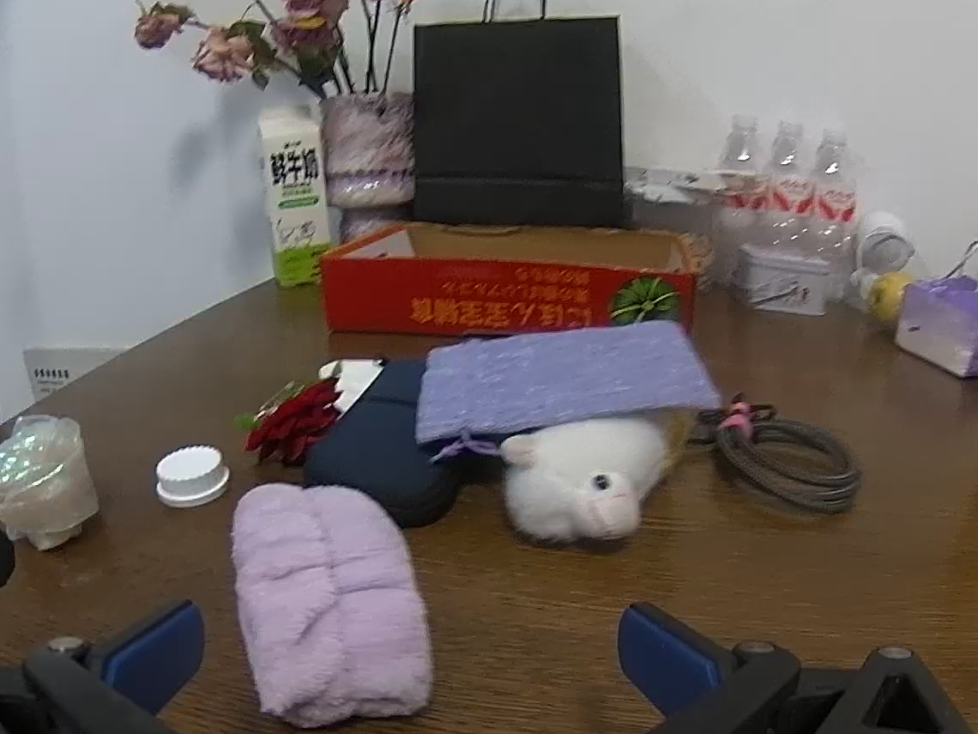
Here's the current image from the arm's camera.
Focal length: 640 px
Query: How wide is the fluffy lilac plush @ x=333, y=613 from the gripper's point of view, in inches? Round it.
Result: 2 inches
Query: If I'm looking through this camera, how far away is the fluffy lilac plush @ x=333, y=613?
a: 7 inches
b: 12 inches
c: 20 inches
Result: a
